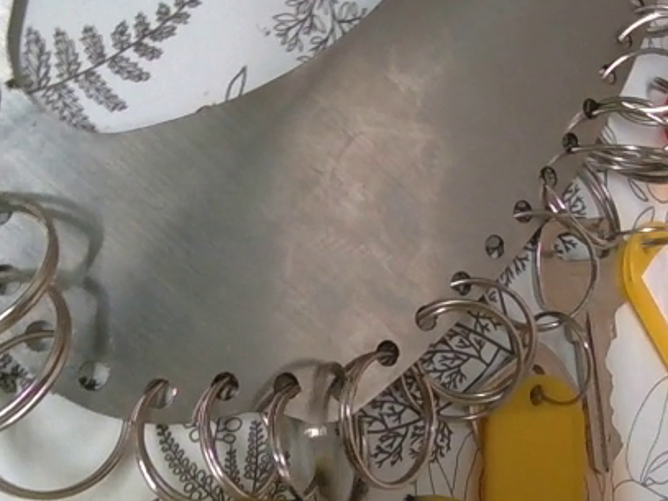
| far object the spot at pixel <20, 158> vs the spot at pixel <594, 385> | The spot at pixel <594, 385> |
| measured depth of the spot at pixel <214, 2> | 109mm |
| the solid yellow tag seen at <535, 455> depth value | 120mm |
| true distance the spot at pixel <552, 45> to the solid yellow tag seen at <535, 455> | 82mm |
| the spot at pixel <383, 349> camera depth | 111mm |
| the spot at pixel <504, 217> depth estimate | 122mm |
